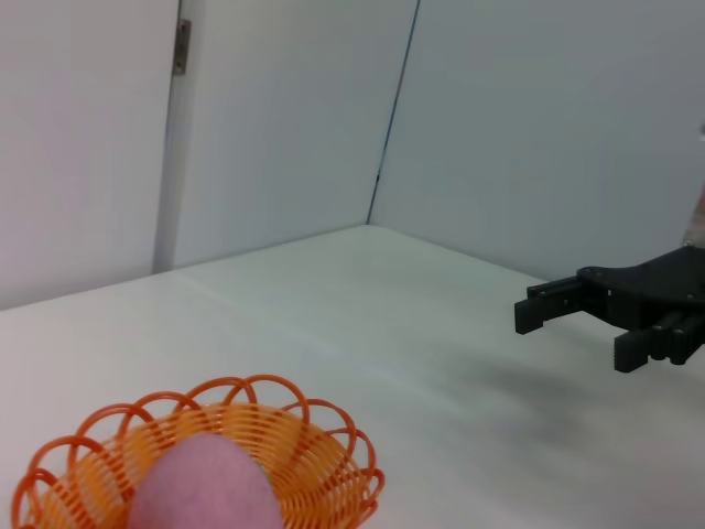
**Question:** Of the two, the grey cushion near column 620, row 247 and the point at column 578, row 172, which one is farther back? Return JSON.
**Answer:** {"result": null}

